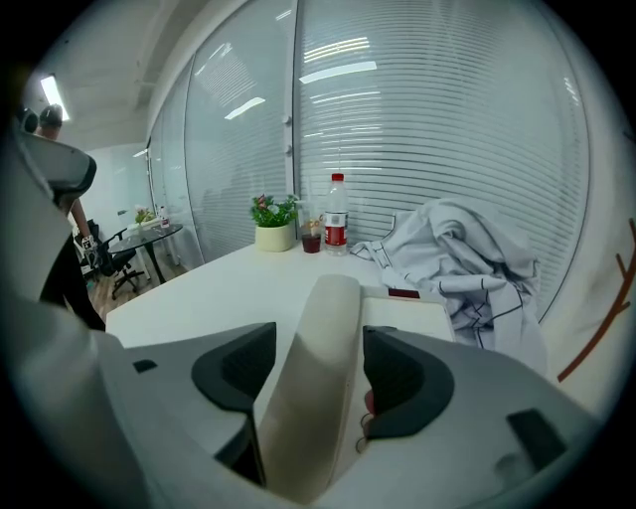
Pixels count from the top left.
Prompt: Pixel x=281, y=306 from pixel x=214, y=217, distance? Give it in centimetres.
Response: Approximately 94 centimeters

Prompt: Where along the depth axis is pixel x=266, y=274, counting from the camera? Give it in centimetres.
Response: Approximately 34 centimeters

Prompt: I'd like the distance from the camera to pixel x=281, y=306. Give it in centimetres.
Response: Approximately 25 centimeters

Prompt: Who's closer to the camera, pixel x=357, y=268 or pixel x=214, y=217?
Response: Pixel x=357, y=268

